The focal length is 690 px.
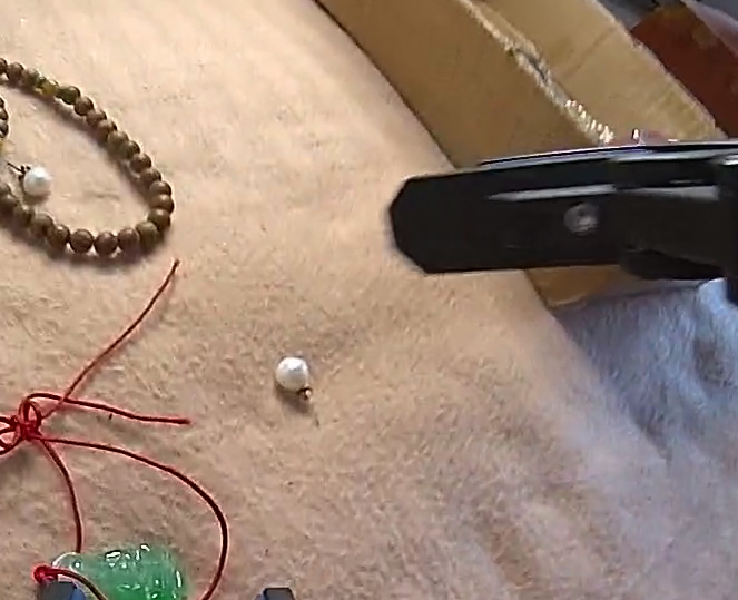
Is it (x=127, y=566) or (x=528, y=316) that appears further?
(x=528, y=316)

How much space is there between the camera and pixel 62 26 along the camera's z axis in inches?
9.50

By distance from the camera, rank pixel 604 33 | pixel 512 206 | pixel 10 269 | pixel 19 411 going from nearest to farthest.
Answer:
pixel 512 206 < pixel 19 411 < pixel 10 269 < pixel 604 33

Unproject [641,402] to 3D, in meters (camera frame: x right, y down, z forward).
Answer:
(0.115, 0.036, 0.267)

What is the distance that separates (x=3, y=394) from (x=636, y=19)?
8.998ft

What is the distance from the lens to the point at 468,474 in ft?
0.644

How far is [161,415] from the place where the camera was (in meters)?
0.159

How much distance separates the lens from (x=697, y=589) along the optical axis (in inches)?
8.91

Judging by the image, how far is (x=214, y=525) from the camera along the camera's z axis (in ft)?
0.490

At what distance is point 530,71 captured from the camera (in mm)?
241

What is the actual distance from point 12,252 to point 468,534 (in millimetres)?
148

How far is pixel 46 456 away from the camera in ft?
0.456

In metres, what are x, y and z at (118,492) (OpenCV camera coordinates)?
(-0.056, 0.043, 0.143)

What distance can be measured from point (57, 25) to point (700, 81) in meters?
1.667

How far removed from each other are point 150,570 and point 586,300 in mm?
193

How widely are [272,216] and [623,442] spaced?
152 millimetres

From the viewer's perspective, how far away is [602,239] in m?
0.105

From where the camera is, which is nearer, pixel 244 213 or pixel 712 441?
pixel 244 213

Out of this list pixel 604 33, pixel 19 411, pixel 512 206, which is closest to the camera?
pixel 512 206

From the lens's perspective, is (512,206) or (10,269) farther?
(10,269)

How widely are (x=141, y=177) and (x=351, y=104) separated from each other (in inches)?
4.57

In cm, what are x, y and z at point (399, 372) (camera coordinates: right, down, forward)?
(0.9, 2.1, 20.7)

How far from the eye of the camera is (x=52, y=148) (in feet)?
0.648
